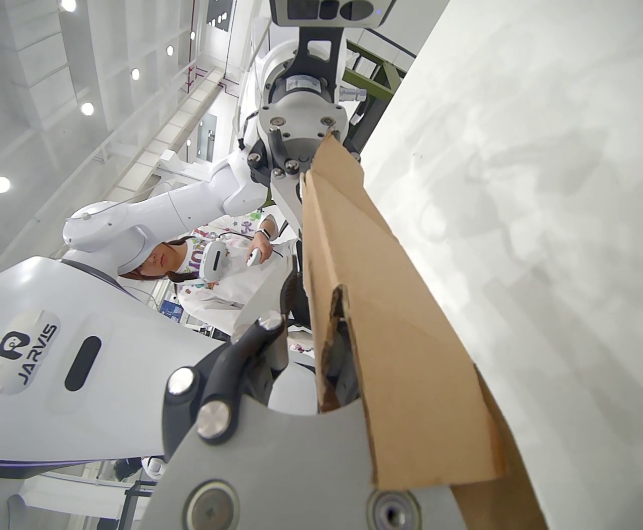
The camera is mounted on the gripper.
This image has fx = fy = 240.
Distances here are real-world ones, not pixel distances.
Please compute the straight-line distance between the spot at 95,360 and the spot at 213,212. 0.316 m.
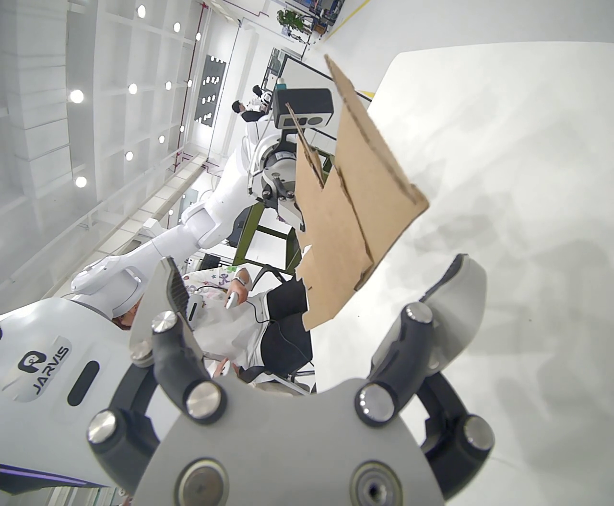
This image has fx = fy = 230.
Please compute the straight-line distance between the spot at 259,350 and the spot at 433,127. 0.923 m.
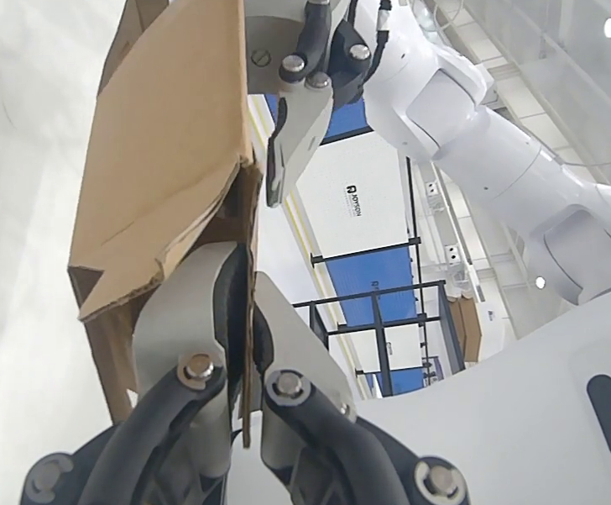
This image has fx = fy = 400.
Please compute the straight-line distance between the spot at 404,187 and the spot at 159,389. 3.905 m.
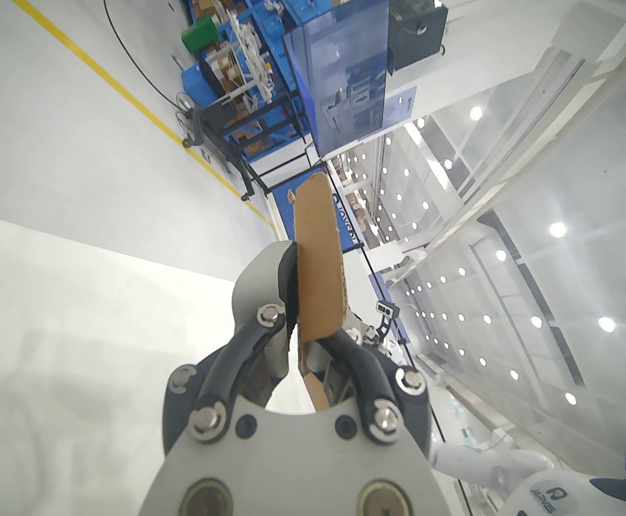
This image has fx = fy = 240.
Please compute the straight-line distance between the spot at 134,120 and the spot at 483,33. 3.999 m.
